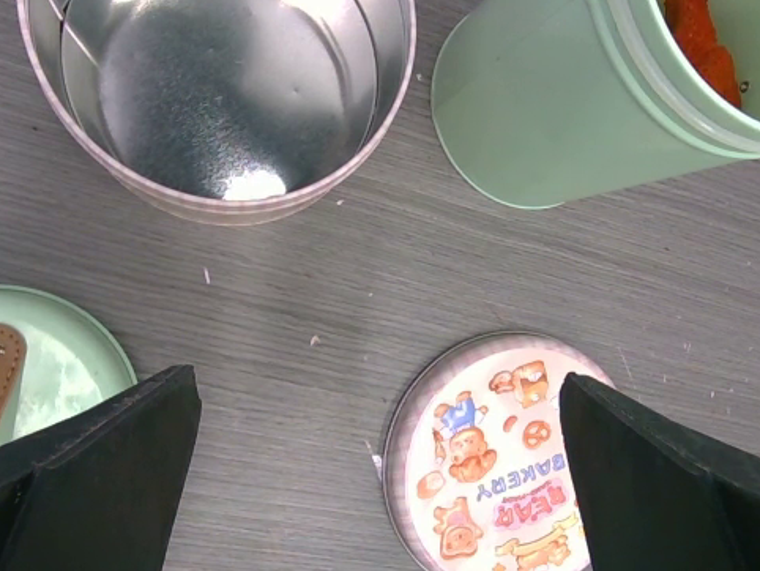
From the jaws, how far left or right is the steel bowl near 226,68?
70 mm to the left

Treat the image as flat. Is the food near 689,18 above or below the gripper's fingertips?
above

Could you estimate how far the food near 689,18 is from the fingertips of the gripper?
201 mm

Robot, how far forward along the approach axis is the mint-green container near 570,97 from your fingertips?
96 mm

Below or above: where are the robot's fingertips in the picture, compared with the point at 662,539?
above

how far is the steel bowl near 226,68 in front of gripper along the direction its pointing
174 mm

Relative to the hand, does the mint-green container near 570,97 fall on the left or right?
right

